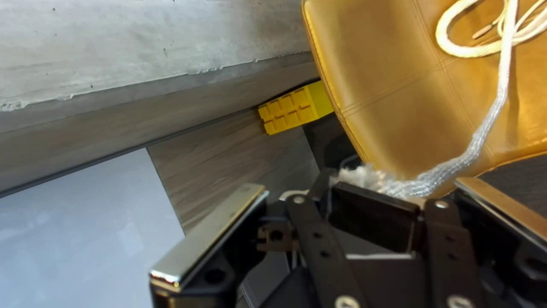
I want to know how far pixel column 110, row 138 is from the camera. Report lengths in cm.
70.5 cm
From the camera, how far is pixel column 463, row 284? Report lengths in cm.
7.4 cm
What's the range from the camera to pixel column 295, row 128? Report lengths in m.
1.681 m
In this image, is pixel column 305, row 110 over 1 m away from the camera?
Yes
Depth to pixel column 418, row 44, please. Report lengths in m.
0.579 m
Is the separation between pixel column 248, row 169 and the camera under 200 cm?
Yes
